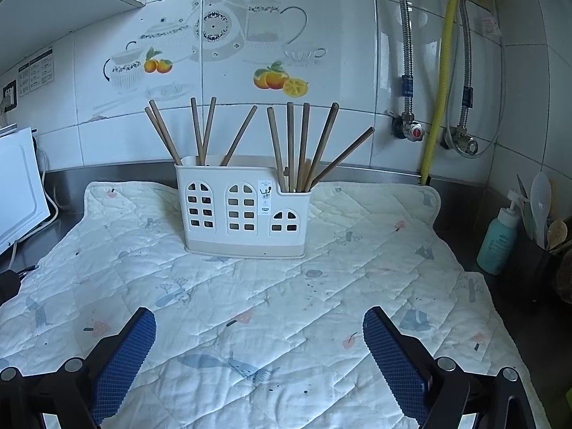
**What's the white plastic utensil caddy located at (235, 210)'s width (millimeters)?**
188 millimeters

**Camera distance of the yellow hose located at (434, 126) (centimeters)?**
40.5 centimeters

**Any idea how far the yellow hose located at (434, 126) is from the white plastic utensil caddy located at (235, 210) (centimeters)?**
42.0 centimeters

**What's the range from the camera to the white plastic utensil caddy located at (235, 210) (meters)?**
0.374 meters

